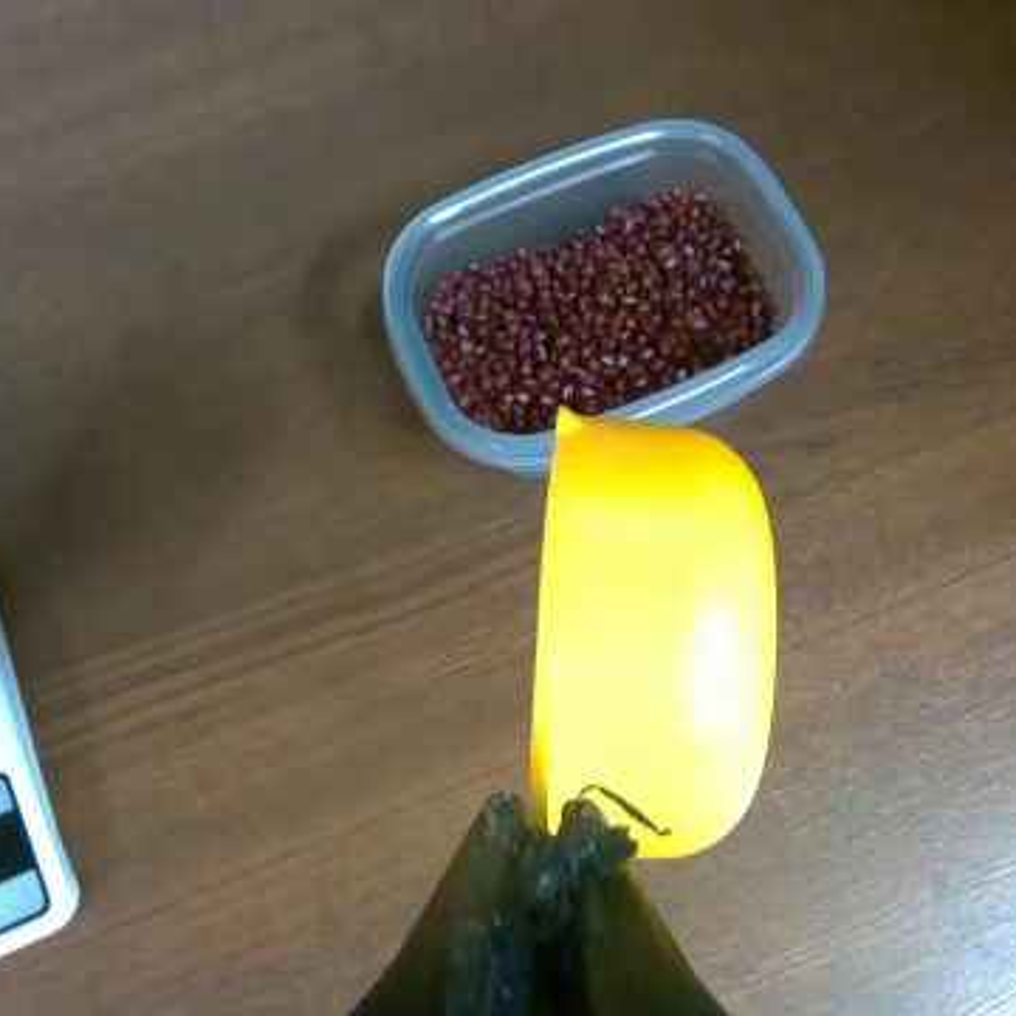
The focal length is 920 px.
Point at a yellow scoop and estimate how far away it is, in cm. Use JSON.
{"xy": [656, 653], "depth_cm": 9.5}
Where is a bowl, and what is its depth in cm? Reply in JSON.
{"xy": [531, 207], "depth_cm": 37.2}
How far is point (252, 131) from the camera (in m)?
0.46
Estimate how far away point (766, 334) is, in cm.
36.9
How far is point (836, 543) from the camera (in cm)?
38.8
